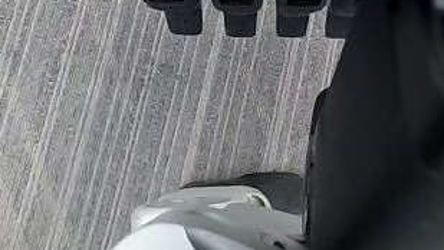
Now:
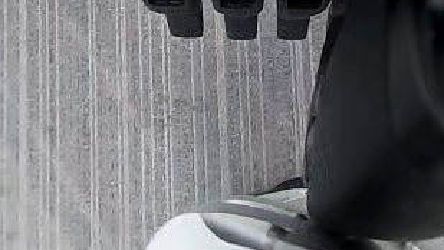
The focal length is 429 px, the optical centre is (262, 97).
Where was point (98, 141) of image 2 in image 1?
[66, 81]
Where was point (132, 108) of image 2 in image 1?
[114, 59]
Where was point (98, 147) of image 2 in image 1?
[64, 87]
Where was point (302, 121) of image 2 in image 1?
[280, 120]
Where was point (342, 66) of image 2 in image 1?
on the gripper
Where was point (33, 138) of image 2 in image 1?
out of view
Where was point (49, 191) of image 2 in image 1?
out of view
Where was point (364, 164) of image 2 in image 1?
on the gripper
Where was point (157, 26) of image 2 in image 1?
out of view
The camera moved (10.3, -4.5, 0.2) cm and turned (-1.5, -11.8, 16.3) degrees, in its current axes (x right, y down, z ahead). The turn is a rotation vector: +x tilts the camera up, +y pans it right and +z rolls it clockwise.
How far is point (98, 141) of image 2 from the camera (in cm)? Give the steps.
Same point in image 1: (66, 81)
Lens distortion: small
Corrected for the turn = (66, 81) rotated by (1.5, 11.8, -16.3) degrees = (165, 111)
Shift in x = 165 - 98 = 67 px
Pixels from centre = 165 - 262 = -97 px
Depth = (focal length × move right - pixels from centre × move ahead) / shift = (429 × 10.3 - (-97) × 0.2) / 67 = (4418.7 - (-19.4)) / 67 = 4438.1 / 67 = 66.2 cm
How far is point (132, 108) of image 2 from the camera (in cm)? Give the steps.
Same point in image 1: (114, 59)
Lens distortion: small
Corrected for the turn = (114, 59) rotated by (1.5, 11.8, -16.3) degrees = (200, 79)
Shift in x = 200 - 132 = 68 px
Pixels from centre = 200 - 262 = -62 px
Depth = (focal length × move right - pixels from centre × move ahead) / shift = (429 × 10.3 - (-62) × 0.2) / 68 = (4418.7 - (-12.4)) / 68 = 4431.1 / 68 = 65.2 cm
